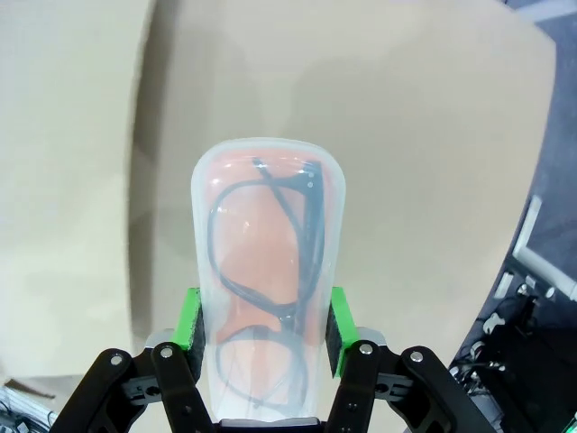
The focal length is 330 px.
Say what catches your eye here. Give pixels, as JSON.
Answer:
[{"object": "pink glasses case", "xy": [266, 217]}]

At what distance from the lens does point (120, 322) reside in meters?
0.234

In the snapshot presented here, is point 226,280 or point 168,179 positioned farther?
point 168,179

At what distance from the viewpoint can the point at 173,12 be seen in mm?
191

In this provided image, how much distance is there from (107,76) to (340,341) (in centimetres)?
19.6

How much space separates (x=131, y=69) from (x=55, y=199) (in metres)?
0.098

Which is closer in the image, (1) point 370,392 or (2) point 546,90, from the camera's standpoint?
(1) point 370,392

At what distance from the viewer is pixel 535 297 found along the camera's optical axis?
4.000 feet

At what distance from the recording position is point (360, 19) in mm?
198

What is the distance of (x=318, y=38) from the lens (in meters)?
0.203

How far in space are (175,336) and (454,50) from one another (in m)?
0.262

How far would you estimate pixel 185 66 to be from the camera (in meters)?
0.206

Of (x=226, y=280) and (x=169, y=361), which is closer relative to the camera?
(x=169, y=361)

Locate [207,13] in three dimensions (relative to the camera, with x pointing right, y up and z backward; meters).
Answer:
(-0.058, 0.150, -0.193)

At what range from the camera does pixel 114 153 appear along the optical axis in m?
0.189

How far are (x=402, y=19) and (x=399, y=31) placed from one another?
0.010m

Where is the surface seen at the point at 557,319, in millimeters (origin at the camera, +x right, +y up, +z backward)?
(1603, -575, -1403)

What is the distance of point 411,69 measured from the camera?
0.690 feet
